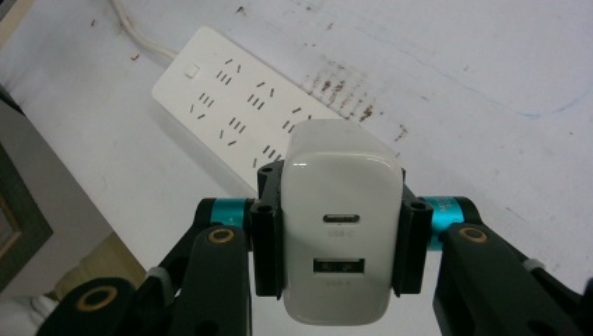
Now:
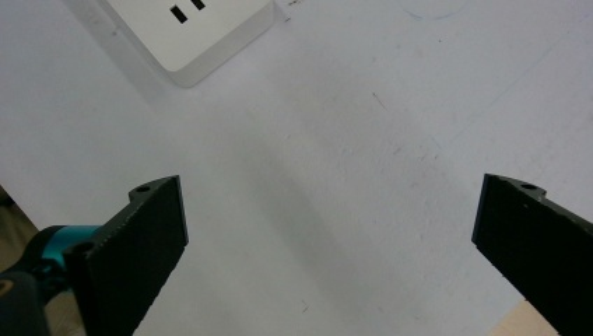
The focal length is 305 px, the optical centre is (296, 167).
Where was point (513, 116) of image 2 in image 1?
out of view
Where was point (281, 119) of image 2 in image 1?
hidden
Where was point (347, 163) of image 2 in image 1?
hidden
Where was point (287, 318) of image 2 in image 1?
out of view
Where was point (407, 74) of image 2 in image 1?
[542, 179]
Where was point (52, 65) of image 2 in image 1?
hidden
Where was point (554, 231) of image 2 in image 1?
on the gripper
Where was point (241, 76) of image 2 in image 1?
hidden
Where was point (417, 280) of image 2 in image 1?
out of view
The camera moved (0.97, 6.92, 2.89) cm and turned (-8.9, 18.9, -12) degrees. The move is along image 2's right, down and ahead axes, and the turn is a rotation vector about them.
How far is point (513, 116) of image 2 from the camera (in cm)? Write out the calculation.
Match in image 1: out of view, so can't triangulate
Estimated depth ~ 23.2 cm
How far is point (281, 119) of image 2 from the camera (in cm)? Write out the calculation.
Match in image 1: hidden, so can't triangulate
Estimated depth ~ 21.8 cm
